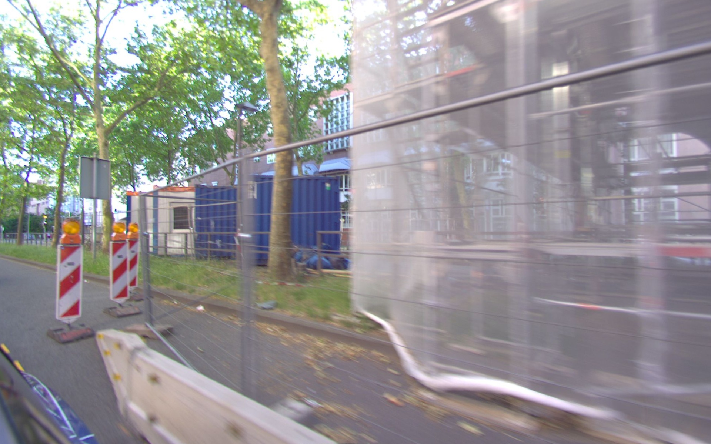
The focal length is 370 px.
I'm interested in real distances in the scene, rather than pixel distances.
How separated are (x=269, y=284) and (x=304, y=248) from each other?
6.48ft

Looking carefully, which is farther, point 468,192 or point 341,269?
point 341,269

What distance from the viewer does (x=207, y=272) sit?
32.9ft

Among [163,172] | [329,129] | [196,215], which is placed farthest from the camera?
[163,172]

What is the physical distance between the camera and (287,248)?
26.6 feet

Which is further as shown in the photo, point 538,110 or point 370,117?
point 538,110

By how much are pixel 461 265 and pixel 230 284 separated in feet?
24.4

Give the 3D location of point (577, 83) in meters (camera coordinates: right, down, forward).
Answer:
(0.70, -0.41, 1.13)

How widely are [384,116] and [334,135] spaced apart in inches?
13.4

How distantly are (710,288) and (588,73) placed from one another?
1976 mm

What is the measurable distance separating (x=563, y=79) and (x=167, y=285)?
10036 mm

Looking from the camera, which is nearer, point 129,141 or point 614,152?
point 614,152

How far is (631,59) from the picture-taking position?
1.04 meters

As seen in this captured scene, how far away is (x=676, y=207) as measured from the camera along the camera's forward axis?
2354 millimetres

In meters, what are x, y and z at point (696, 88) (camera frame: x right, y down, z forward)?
(2.16, -0.80, 2.30)

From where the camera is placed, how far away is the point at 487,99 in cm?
119

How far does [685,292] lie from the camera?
2307mm

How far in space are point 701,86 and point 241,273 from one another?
26.4ft

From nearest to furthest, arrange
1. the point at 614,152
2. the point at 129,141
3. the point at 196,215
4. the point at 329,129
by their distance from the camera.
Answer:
the point at 329,129, the point at 614,152, the point at 196,215, the point at 129,141

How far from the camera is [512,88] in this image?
3.77 feet

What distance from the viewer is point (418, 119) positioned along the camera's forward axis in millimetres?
1435

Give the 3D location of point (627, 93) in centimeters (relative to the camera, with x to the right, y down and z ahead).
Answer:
(197, -88, 263)

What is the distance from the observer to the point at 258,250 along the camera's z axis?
10.6m
